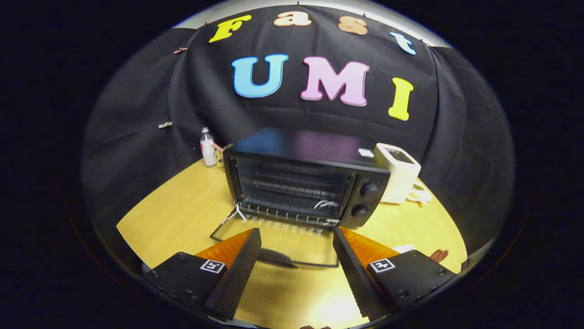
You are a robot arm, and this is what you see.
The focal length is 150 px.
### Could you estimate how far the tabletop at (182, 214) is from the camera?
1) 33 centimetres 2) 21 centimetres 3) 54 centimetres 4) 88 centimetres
1

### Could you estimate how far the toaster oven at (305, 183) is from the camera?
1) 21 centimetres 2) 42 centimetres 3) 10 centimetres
2

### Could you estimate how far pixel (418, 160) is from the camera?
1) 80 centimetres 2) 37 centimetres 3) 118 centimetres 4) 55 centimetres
1

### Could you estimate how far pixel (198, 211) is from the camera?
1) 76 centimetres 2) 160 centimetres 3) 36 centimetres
3

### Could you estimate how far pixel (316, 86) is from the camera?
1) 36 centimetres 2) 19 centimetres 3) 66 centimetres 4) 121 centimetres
3

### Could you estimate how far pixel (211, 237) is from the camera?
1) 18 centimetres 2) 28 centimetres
2

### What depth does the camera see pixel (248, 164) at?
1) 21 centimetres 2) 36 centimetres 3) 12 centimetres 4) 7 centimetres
2

